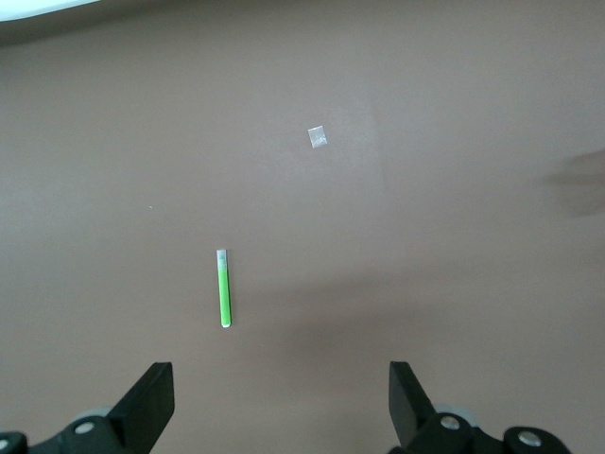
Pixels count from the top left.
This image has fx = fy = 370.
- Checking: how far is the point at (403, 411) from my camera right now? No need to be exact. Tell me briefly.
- From the lens, the point at (403, 411) is about 0.13 m away.
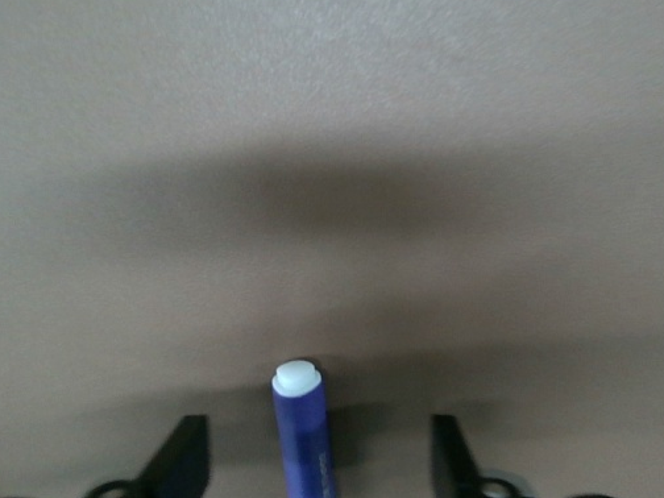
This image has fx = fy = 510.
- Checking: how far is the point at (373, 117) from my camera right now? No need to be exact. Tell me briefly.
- From the lens, the point at (373, 117) is about 0.14 m away.
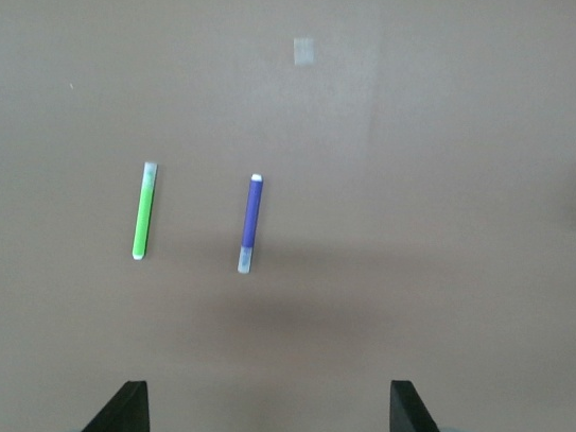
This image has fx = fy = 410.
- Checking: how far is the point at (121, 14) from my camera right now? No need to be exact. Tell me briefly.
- From the lens, the point at (121, 14) is about 0.52 m away.
